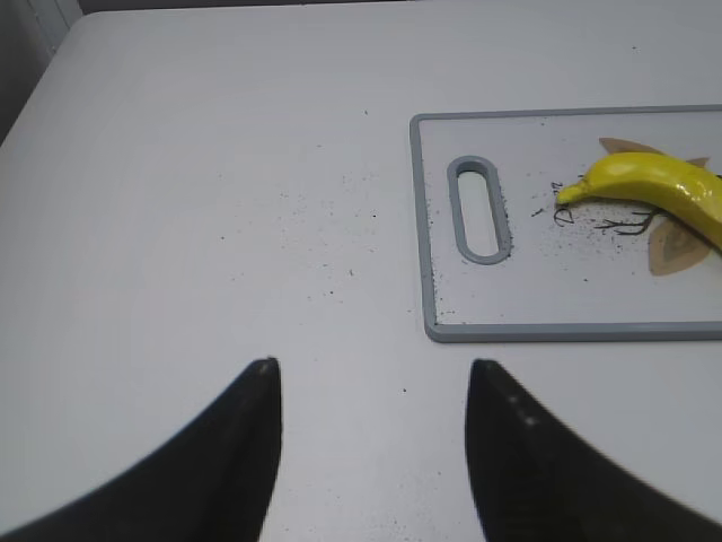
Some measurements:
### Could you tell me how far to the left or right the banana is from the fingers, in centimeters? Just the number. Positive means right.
21.0

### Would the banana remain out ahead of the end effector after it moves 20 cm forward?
Yes.

